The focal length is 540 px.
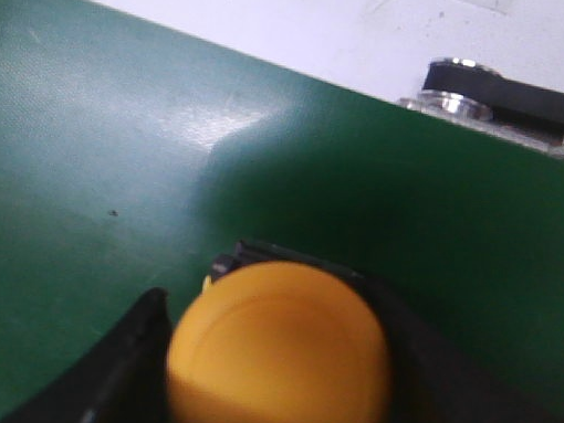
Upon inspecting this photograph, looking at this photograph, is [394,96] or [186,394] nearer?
[186,394]

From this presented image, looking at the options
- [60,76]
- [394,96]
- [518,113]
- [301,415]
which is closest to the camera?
[301,415]

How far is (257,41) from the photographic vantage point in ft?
0.762

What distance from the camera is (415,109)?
0.545 ft

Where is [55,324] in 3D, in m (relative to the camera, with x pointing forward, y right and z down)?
(0.162, -0.067, 0.033)

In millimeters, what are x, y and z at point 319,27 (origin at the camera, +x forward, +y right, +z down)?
(233, 16, -80)

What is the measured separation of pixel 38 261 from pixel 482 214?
5.22 inches

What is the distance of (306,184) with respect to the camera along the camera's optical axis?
163 millimetres

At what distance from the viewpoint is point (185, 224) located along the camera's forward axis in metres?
0.162

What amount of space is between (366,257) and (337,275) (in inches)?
0.62

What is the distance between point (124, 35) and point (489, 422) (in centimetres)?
13.9

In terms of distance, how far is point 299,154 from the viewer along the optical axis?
0.162 meters

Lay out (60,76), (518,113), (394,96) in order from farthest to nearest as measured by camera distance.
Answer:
(394,96) > (518,113) > (60,76)

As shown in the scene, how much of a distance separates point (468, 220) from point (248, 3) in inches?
5.28

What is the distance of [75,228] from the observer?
0.529ft

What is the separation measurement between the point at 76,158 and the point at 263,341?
0.339 feet

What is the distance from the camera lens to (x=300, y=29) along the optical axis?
0.233 meters

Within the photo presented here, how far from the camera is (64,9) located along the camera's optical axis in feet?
0.518

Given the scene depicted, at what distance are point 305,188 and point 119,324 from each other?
0.081 metres

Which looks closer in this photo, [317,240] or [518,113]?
[317,240]

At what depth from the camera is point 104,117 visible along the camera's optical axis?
16.0cm

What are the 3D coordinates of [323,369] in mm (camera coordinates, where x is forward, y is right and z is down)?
(84, 6, 24)
